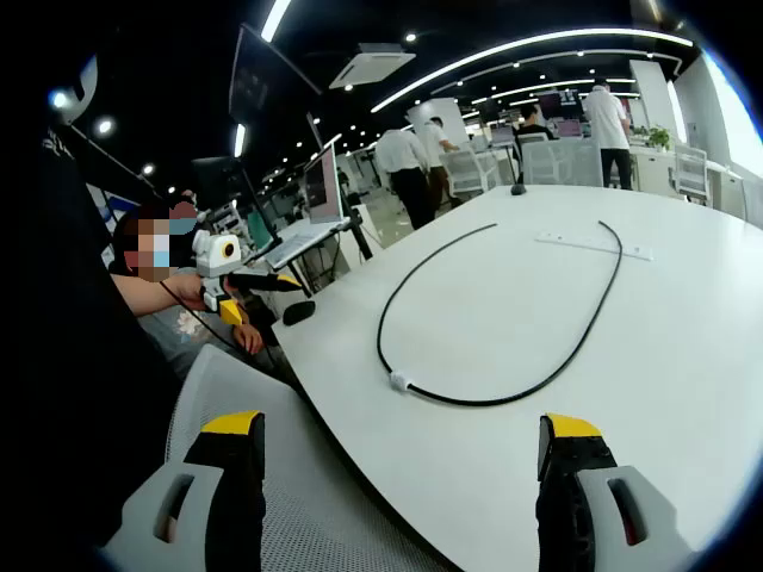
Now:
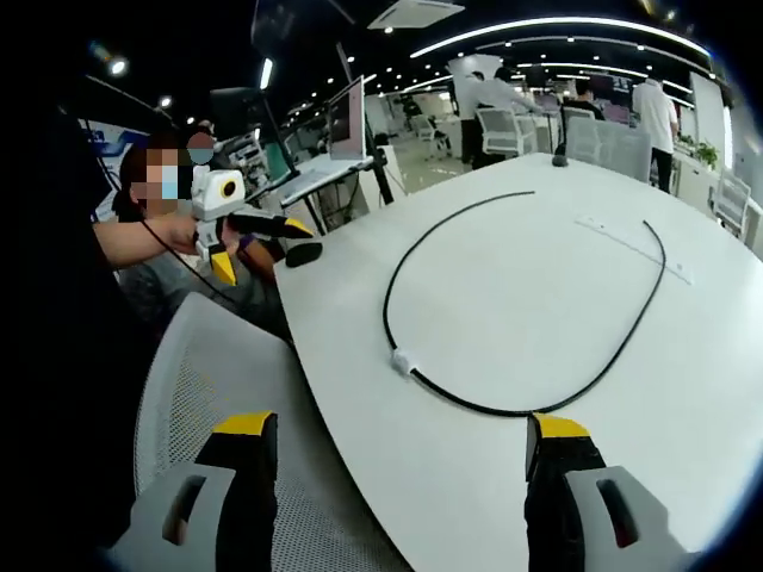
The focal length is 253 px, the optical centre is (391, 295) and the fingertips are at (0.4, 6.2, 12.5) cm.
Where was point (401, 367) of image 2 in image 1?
[399, 385]
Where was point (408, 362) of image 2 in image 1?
[404, 380]
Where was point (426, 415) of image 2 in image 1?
[426, 420]
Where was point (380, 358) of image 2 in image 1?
[380, 382]
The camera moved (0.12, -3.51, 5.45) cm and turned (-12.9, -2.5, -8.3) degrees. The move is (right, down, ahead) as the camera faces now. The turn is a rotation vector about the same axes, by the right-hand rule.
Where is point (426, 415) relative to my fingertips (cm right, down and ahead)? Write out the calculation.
Match in image 1: (426, 420)
Lens distortion: small
Corrected for the turn = (426, 420) rotated by (12.9, 2.5, 8.3) degrees = (421, 360)
Shift in y = 360 - 415 = -55 px
Pixels from centre = 360 - 295 = 65 px
Depth = (focal length * move down - pixels from centre * move ahead) / shift = (253 * (-3.51) - 65 * 5.45) / (-55) = (-888.03 - 354.25) / (-55) = -1242.28 / (-55) = 22.6 cm
Right of the camera ≈ 3.3 cm
Down from the camera ≈ 11.7 cm
From the fingertips = (right, down, depth) - fingertips = (3.3, 11.7, 22.6) - (0.4, 6.2, 12.5) = (2.9, 5.5, 10.1) cm
Would the fingertips close on that exact spot? no
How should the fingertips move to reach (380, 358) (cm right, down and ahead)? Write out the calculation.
Match in image 1: (380, 382)
Lens distortion: too large to triangulate
Depth by eye ≈ 30.0 cm
Right of the camera = (x - centre x) * depth / focal length = (380 - 391) * 30.0 / 253 = -1.3 cm
Down from the camera = (y - centre y) * depth / focal length = (358 - 295) * 30.0 / 253 = 7.5 cm
From the fingertips = (right, down, depth) - fingertips = (-1.3, 7.5, 30.0) - (0.4, 6.2, 12.5) = (-1.7, 1.3, 17.5) cm
Would the fingertips close on that exact spot? no
